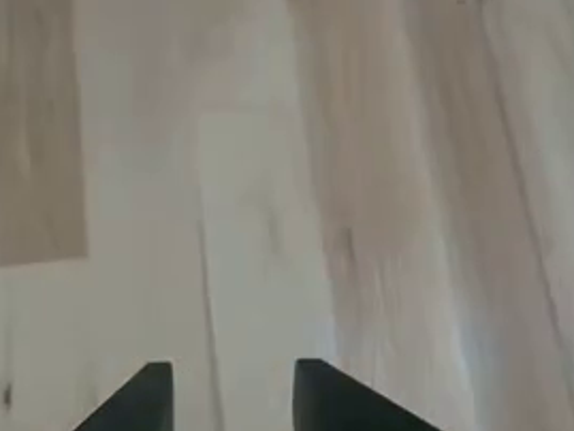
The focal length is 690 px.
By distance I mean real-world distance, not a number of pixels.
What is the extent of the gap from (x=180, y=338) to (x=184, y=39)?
12.2 cm

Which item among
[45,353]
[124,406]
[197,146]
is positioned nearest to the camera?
[124,406]

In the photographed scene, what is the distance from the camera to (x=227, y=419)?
23.9 centimetres

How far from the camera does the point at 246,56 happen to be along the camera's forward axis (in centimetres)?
28.4

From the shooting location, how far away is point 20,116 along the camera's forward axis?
0.878 ft

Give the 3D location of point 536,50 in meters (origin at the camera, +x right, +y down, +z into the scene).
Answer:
(0.095, -0.064, 0.295)

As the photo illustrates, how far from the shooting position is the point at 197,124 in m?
0.273

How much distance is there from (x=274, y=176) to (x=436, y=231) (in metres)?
0.063

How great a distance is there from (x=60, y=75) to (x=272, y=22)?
8.8 cm

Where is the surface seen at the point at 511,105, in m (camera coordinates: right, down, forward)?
(0.083, -0.041, 0.286)

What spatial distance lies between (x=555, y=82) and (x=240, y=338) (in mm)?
157

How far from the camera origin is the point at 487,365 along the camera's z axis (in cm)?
25.4

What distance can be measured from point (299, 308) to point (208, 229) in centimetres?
4.5

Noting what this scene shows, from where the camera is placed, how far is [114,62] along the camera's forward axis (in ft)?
0.912

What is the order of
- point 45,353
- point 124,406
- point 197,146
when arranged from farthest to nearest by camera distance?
point 197,146
point 45,353
point 124,406

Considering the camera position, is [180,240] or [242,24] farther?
[242,24]

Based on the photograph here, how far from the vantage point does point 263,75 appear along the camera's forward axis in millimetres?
282

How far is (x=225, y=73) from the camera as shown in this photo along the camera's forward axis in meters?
0.281

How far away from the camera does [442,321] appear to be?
0.258 m

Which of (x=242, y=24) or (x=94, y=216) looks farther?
(x=242, y=24)

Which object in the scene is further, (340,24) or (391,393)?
(340,24)

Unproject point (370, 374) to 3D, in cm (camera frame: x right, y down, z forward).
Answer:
(2.8, 5.6, 24.9)
